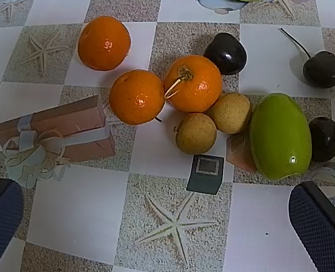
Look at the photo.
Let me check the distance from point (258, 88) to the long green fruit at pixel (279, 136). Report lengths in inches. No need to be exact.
2
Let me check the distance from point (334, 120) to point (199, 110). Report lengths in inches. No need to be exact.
4
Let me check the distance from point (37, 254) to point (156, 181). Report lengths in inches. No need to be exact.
4
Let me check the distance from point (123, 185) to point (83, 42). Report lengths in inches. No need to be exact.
4
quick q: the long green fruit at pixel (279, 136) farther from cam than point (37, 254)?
No
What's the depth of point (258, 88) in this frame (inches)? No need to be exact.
8
